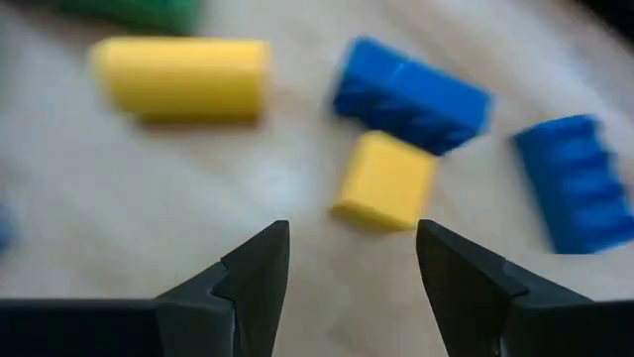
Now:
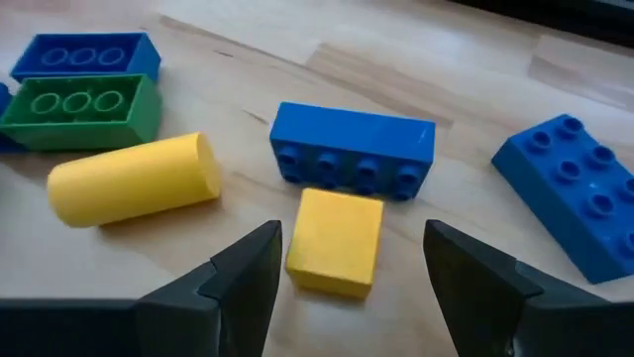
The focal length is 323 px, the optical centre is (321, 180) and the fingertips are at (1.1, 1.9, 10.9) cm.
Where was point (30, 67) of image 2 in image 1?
out of view
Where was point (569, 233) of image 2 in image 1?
[555, 214]
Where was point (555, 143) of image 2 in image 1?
[571, 141]
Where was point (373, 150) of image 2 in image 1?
[435, 111]
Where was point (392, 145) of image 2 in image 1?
[452, 110]
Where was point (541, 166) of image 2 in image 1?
[553, 156]
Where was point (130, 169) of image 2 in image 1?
[187, 67]
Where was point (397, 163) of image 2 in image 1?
[450, 127]
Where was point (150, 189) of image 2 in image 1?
[204, 93]
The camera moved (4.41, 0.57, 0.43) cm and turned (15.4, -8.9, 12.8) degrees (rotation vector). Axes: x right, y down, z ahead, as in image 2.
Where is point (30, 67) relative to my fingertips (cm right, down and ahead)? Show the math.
Match in image 1: out of view, so can't triangulate
Depth: about 17.1 cm
Right of the camera: about -15.6 cm
Down from the camera: about -6.0 cm
Offset = (right, down, depth) - fingertips = (-15.6, -6.0, 17.1) - (1.1, 1.9, 10.9) = (-16.7, -7.9, 6.2) cm
Would closing now pinch that exact spot? no
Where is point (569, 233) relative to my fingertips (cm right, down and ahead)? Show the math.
Match in image 1: (555, 214)
Lens distortion: small
Without the rotation = (555, 214) rotated by (-15.4, 8.9, -12.8) degrees = (669, 246)
Parallax in x = 669 - 569 = 100 px
Pixels from centre = 669 - 321 = 348 px
Depth = (focal length * move right - pixels from centre * move ahead) / parallax = (323 * 4.41 - 348 * 0.43) / 100 = (1424.43 - 149.64) / 100 = 1274.79 / 100 = 12.7 cm
Right of the camera = (x - centre x) * depth / focal length = (569 - 321) * 12.7 / 323 = 9.8 cm
Down from the camera = (y - centre y) * depth / focal length = (233 - 180) * 12.7 / 323 = 2.1 cm
Offset = (right, down, depth) - fingertips = (9.8, 2.1, 12.7) - (1.1, 1.9, 10.9) = (8.7, 0.2, 1.8) cm
Would closing now pinch that exact spot? no
